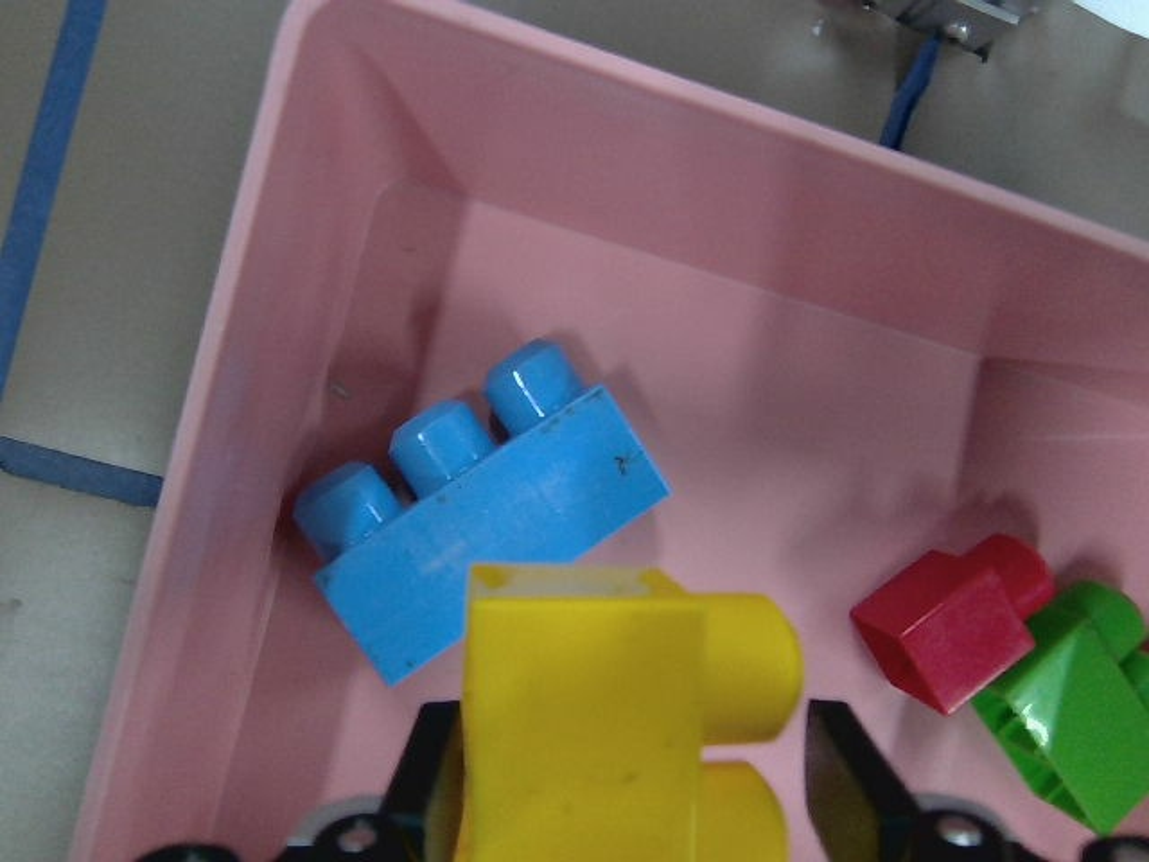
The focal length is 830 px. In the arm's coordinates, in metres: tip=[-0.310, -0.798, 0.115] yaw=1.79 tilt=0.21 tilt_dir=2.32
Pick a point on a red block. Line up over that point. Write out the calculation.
Red block: pixel (943, 629)
Spot straight below the gripper: (643, 732)
Offset right in the picture ≈ 0.120 m
Offset up in the picture ≈ -0.007 m, after correcting for the viewing angle (in raw pixels, the point is above the landing spot)
Picture right, in the arm's axes = (cos(yaw), sin(yaw)) = (cos(1.79), sin(1.79)) = (-0.217, 0.976)
Picture up, in the arm's axes = (-sin(yaw), cos(yaw)) = (-0.976, -0.217)
Move = offset right × picture right + offset up × picture up = 0.120 × (-0.217, 0.976) + (-0.007) × (-0.976, -0.217) = (-0.019, 0.119) m
New position = tip + move = (-0.310, -0.798) + (-0.019, 0.119) = (-0.329, -0.679) m
Distance to move = √((-0.019)² + 0.119²) = 0.121 m
Lined up to begin with (within 0.02 m)? 0.121 ≥ 0.02, so no
